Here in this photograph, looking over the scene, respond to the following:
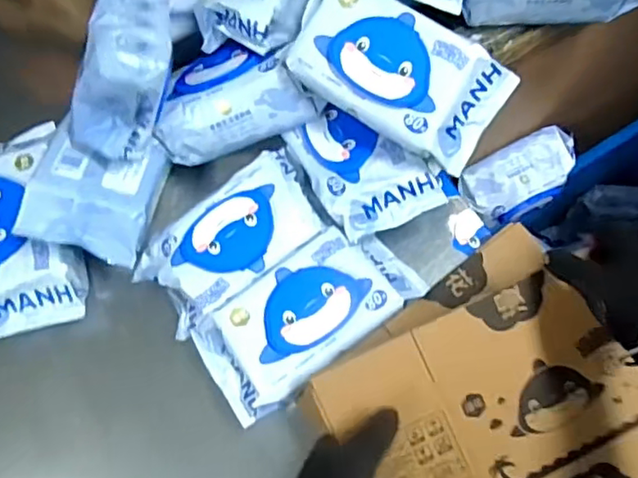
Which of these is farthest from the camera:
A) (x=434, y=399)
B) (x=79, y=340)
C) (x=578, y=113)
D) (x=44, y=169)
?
(x=578, y=113)

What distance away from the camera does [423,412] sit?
0.517 meters

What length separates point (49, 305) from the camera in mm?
637

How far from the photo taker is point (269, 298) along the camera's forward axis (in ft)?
1.912

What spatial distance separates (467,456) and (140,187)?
0.402 metres

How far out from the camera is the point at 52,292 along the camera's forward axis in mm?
630

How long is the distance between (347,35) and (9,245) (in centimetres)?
39.8

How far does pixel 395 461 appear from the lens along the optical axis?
0.510m

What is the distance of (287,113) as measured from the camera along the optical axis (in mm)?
630

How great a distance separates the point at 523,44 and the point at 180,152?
39.0cm

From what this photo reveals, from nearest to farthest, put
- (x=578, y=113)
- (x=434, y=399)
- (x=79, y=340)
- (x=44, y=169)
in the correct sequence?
1. (x=434, y=399)
2. (x=44, y=169)
3. (x=79, y=340)
4. (x=578, y=113)

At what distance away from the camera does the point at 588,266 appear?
1.506ft

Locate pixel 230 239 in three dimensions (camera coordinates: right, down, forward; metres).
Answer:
(-0.087, 0.000, 0.601)

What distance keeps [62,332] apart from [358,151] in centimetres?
38.1

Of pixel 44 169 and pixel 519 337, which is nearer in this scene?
pixel 519 337

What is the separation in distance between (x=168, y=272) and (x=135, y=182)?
0.095 m

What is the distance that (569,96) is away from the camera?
0.913m

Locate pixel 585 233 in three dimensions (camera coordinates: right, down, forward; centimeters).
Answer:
(57.0, -1.1, 127.4)

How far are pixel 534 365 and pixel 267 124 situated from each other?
1.158 feet

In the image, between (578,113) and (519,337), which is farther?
(578,113)

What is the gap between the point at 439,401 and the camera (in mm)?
520

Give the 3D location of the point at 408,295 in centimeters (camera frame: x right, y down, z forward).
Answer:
(9.0, 5.7, 60.2)

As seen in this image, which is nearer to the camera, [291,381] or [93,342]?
[291,381]
